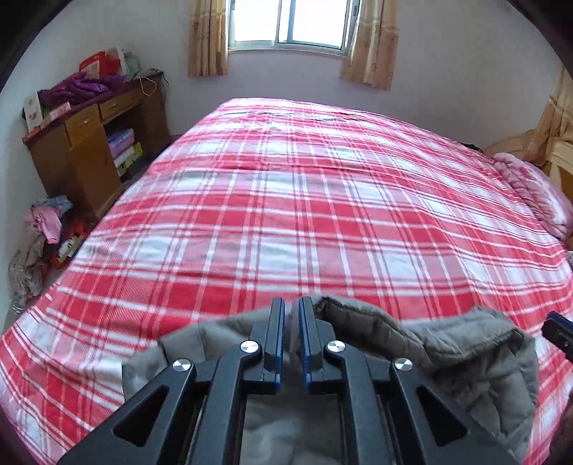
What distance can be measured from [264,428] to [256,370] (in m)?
0.108

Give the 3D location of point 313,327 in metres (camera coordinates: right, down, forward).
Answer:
(0.010, 0.034, 0.088)

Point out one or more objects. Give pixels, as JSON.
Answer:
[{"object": "wooden desk", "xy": [89, 150]}, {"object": "pink quilt", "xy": [529, 193]}, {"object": "grey puffer jacket", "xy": [465, 357]}]

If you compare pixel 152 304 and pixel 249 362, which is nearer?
pixel 249 362

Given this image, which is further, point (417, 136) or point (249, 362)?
point (417, 136)

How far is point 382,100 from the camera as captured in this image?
4.726 ft

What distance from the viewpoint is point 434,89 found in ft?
4.032

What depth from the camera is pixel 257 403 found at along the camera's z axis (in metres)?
0.133

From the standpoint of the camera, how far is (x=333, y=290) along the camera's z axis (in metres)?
0.247

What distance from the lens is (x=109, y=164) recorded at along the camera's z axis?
1.020m

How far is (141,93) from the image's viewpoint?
110.3cm

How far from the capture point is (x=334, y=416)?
12.8 centimetres

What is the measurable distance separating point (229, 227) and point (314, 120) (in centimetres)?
60.0

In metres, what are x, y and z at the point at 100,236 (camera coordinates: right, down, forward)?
(-0.318, -0.015, 0.272)

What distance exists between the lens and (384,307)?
23.7 cm

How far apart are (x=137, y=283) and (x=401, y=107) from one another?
2.099 metres

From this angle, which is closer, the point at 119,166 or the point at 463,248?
the point at 463,248

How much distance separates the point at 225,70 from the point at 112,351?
189.9 cm
